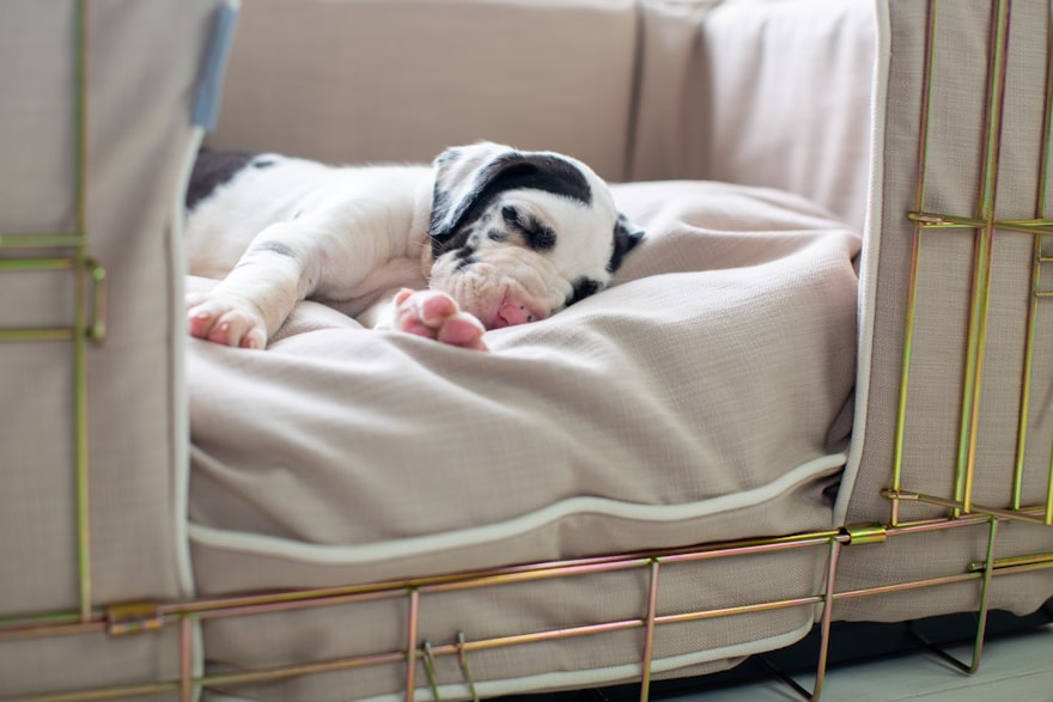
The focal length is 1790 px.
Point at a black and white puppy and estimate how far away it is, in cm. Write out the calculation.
Location: (397, 243)
Edge pixels: (189, 246), (638, 232)
Span in the image = √((638 - 189)² + (246 - 232)²) = 449 px
Actual span ≈ 31.0 cm
Depth = focal length × actual span / span in the image = 1790 × 31.0 / 449 = 123.6 cm
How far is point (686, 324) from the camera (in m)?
1.094
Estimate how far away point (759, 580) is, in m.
1.084
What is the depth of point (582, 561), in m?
1.028
